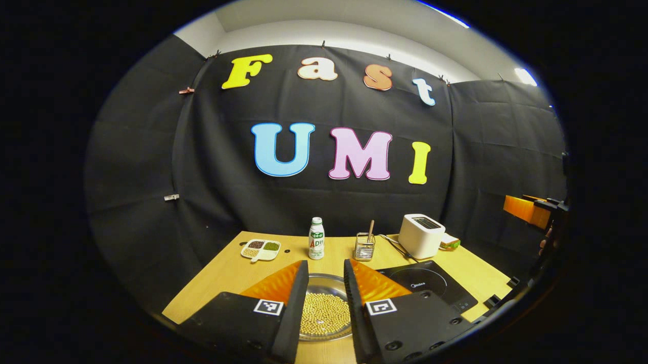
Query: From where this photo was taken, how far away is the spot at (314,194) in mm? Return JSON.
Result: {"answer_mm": 886}
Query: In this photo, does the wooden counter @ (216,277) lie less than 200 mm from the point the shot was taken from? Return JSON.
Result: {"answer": false}
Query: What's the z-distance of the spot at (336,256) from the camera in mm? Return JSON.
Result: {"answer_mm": 635}
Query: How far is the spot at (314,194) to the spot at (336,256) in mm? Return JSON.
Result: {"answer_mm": 394}
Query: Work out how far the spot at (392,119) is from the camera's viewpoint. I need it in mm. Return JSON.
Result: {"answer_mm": 878}
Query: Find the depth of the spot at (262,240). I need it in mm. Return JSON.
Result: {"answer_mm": 699}
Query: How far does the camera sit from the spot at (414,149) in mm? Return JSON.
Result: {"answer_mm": 912}
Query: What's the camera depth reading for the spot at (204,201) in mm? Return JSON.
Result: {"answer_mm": 804}
